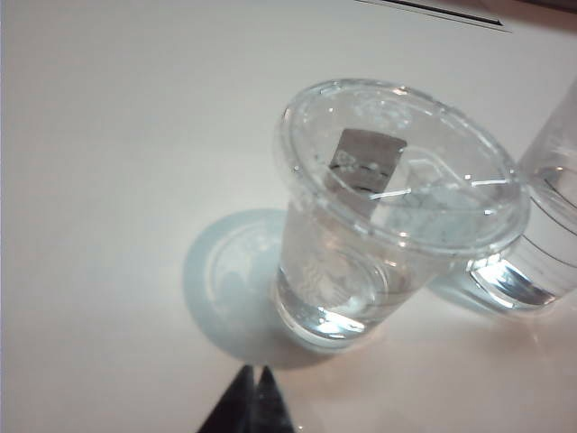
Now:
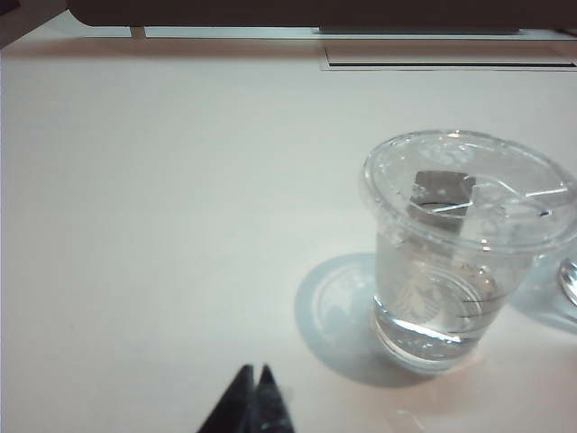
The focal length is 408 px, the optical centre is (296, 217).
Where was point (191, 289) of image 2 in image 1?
[48, 241]
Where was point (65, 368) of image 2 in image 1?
out of view
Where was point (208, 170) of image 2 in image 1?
[86, 82]
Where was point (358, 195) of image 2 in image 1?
[271, 138]
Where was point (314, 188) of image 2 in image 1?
[221, 123]
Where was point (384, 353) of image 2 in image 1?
[282, 328]
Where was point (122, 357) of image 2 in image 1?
out of view
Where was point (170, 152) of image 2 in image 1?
[36, 51]
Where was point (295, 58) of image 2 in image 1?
out of view
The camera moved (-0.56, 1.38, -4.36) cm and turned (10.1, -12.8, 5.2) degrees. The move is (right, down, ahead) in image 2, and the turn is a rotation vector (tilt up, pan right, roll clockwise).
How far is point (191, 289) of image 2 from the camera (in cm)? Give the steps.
Same point in image 1: (48, 241)
Lens distortion: small
Corrected for the turn = (48, 241) rotated by (-10.1, 12.8, -5.2) degrees = (160, 326)
Shift in y = 326 − 289 = 37 px
Pixels from centre = 326 − 217 = 109 px
Depth = (focal length × move down − pixels from centre × move ahead) / shift = (408 × 1.38 − 109 × (-4.36)) / 37 = (563.04 − (-475.24)) / 37 = 1038.28 / 37 = 28.1 cm
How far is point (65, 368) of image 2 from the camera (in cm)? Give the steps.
Same point in image 1: out of view, so can't triangulate
Depth ≈ 23.3 cm
